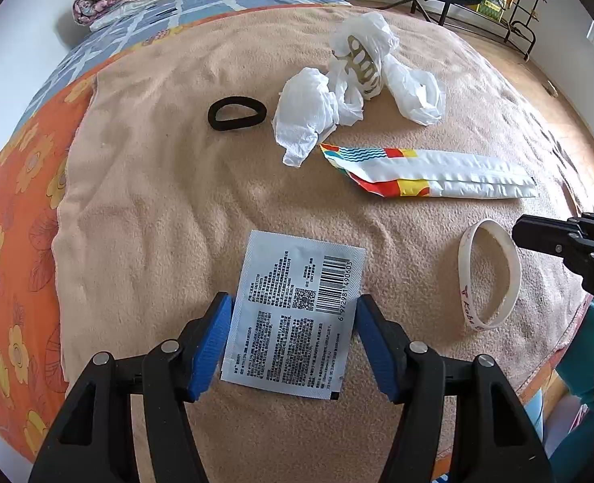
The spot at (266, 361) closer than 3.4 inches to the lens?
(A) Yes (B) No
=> B
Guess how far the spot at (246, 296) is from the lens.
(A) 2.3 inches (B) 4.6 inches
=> B
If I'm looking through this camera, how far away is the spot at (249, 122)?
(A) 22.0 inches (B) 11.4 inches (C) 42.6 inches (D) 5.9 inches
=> D
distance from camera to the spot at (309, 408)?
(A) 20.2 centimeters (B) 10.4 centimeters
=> B
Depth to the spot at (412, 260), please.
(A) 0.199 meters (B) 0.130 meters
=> B
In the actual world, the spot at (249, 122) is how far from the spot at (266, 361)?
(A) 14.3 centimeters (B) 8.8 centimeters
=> A
